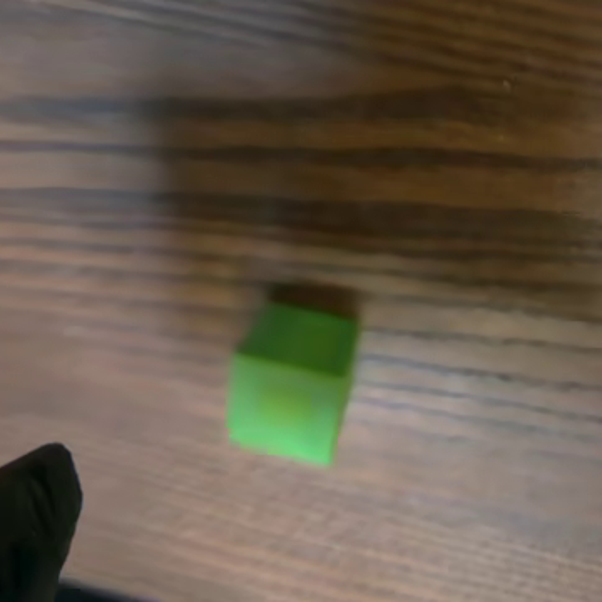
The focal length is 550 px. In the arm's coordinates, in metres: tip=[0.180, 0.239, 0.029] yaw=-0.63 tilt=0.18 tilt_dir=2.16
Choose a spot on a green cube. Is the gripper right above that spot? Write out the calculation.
Green cube: pixel (293, 360)
Going straight down, the gripper lands at: (380, 351)
Offset right in the image ≈ -0.016 m
Offset up in the image ≈ 0.009 m
Image right, in the arm's axes = (cos(yaw), sin(yaw)) = (cos(-0.63), sin(-0.63)) = (0.808, -0.589)
Image up, in the arm's axes = (-sin(yaw), cos(yaw)) = (0.589, 0.808)
Move = offset right · image right + offset up · image up = -0.016 · (0.808, -0.589) + 0.009 · (0.589, 0.808) = (-0.008, 0.017) m
New position = tip + move = (0.180, 0.239) + (-0.008, 0.017) = (0.172, 0.256) m
Distance to move = √((-0.008)² + 0.017²) = 0.019 m
Lined up (within 0.02 m)? 0.019 < 0.02, so yes
